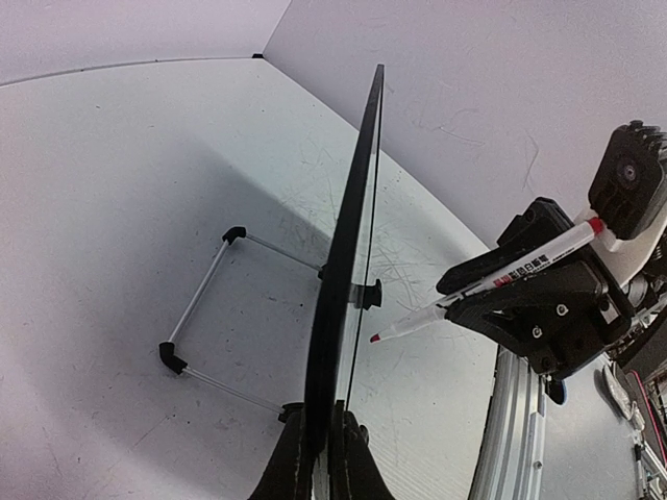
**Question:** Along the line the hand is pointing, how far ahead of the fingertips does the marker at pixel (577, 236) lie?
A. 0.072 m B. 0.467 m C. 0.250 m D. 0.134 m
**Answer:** A

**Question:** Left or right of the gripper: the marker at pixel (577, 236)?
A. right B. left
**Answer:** A

